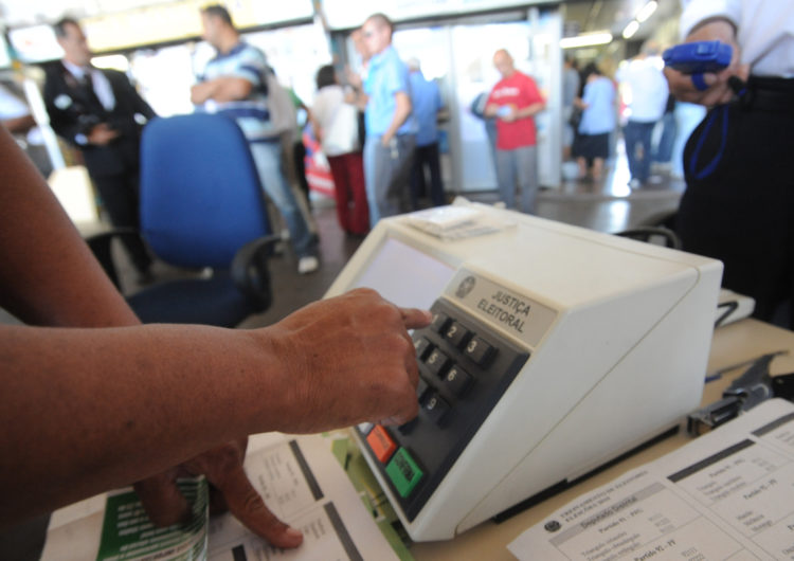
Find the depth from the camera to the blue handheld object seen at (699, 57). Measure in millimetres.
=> 879 mm
